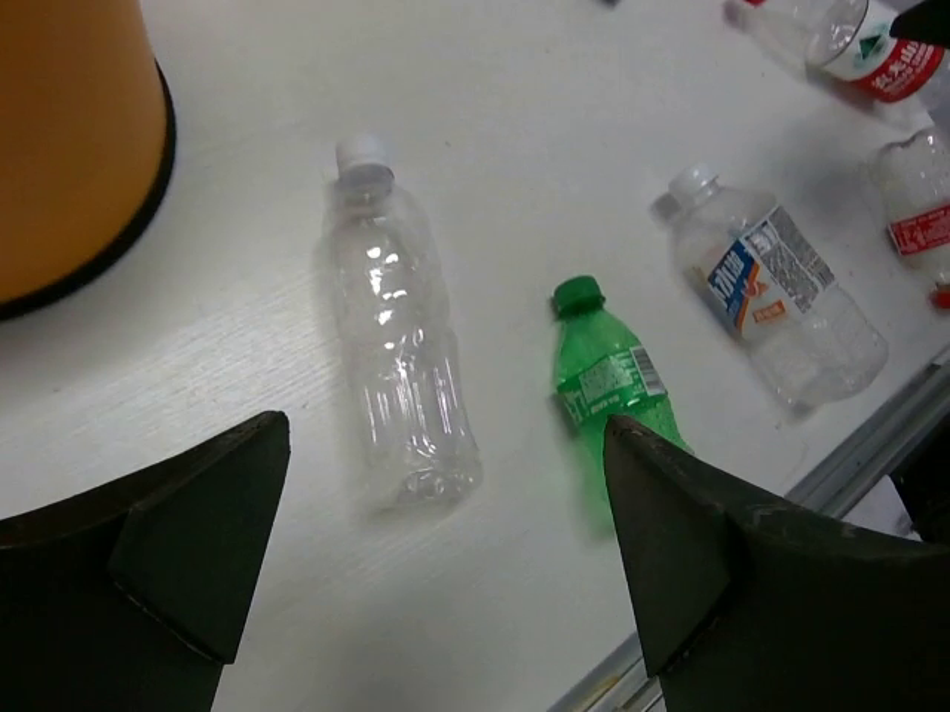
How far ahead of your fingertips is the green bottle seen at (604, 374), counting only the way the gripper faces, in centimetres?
About 13.0 cm along the axis.

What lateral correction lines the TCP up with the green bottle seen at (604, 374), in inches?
Estimate: 3.4 in to the right.

